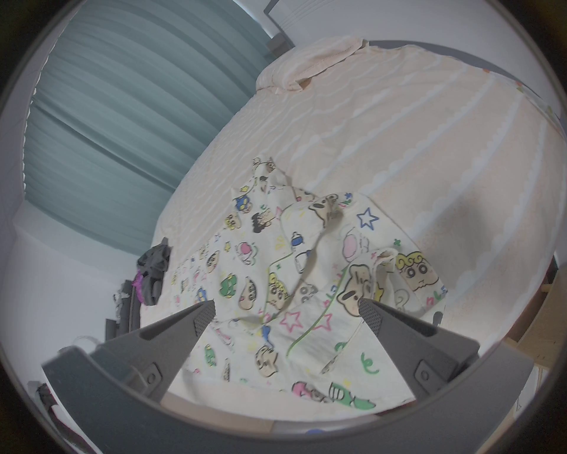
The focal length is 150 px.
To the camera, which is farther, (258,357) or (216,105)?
(216,105)

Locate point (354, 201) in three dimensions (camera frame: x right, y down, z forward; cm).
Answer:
(8.7, -3.2, 17.6)

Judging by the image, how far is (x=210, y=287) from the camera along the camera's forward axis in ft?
0.978

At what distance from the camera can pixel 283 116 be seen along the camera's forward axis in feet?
1.349

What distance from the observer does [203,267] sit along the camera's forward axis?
0.357 m

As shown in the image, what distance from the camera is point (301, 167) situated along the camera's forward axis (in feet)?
0.882

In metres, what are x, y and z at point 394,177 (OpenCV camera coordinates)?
(0.142, -0.063, 0.164)

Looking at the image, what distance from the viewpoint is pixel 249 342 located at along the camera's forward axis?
0.621ft

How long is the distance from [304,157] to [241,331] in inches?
12.35

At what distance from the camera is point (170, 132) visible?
1.064m

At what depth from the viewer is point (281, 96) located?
1.638 feet

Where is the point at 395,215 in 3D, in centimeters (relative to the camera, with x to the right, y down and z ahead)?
(12.7, -1.3, 15.0)

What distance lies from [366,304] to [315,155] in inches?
9.87

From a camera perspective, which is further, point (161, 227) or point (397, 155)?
point (161, 227)

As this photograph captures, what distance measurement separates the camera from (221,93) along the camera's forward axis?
100.1cm

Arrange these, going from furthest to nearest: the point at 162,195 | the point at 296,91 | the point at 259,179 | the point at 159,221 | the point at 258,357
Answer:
the point at 162,195 > the point at 159,221 > the point at 296,91 > the point at 259,179 > the point at 258,357

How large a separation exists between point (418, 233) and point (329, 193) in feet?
0.420

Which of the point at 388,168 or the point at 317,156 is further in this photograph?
the point at 317,156

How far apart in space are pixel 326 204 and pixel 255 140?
1.371ft

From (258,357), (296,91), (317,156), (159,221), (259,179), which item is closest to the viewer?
(258,357)

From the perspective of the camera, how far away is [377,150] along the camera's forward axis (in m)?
0.191

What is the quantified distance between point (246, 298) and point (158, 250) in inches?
25.88

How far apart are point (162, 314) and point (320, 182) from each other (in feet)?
2.360
